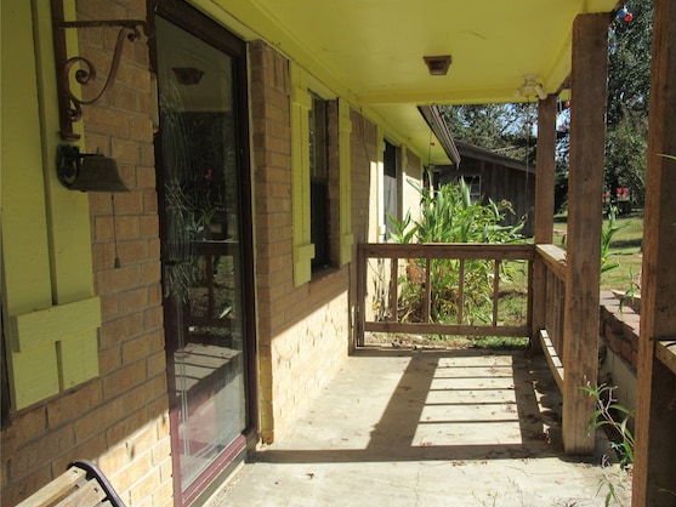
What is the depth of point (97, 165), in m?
1.612
